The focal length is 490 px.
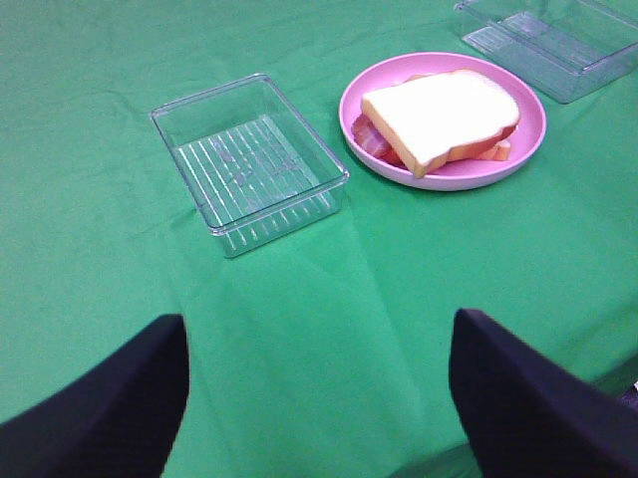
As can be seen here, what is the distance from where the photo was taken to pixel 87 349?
1.277 ft

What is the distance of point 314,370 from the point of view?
369 millimetres

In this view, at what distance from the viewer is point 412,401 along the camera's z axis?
351 mm

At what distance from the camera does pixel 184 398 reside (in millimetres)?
118

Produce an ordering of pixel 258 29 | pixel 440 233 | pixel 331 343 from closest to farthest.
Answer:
pixel 331 343 < pixel 440 233 < pixel 258 29

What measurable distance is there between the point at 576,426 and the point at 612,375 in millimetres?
372

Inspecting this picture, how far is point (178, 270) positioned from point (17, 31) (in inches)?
21.28

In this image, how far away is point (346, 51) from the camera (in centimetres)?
65.7

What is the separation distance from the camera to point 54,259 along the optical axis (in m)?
0.449

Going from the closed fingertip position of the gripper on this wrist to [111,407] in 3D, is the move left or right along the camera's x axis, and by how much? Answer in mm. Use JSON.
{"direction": "left", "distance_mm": 33}

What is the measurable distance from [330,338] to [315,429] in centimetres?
6.9

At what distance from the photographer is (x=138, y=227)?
469mm

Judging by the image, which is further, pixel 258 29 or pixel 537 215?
pixel 258 29

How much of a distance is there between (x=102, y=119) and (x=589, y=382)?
21.89 inches

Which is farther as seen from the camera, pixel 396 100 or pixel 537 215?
pixel 396 100

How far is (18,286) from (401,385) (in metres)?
0.335

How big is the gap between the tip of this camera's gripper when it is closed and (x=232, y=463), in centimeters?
25.4

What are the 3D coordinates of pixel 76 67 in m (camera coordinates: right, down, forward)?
(-0.320, -0.200, 0.660)

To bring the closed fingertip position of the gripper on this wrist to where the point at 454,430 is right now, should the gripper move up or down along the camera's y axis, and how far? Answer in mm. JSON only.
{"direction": "down", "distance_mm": 114}

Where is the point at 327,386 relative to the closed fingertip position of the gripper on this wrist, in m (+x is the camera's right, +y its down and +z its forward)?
(0.008, 0.092, 0.240)

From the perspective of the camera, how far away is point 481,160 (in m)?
0.499

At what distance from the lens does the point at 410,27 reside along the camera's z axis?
27.06 inches

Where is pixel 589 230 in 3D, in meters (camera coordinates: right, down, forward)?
(0.244, 0.012, 0.444)

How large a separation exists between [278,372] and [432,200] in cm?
22.0

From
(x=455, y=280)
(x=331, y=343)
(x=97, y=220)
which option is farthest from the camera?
(x=97, y=220)

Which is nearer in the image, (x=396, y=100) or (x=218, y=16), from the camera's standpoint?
(x=396, y=100)

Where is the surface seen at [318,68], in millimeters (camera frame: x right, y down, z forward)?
(2, -192, 634)
